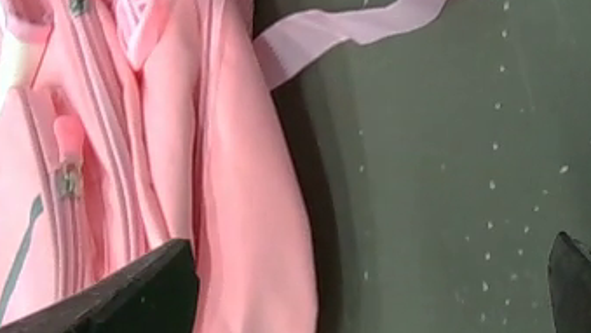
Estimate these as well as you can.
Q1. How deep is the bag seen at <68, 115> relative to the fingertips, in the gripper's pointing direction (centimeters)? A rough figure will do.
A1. 15 centimeters ahead.

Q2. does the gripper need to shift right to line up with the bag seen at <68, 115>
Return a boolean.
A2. false

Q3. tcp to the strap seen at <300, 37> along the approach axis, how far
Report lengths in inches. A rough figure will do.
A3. 7 inches.

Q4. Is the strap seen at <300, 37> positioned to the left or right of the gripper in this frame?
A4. Left, judging by the image.

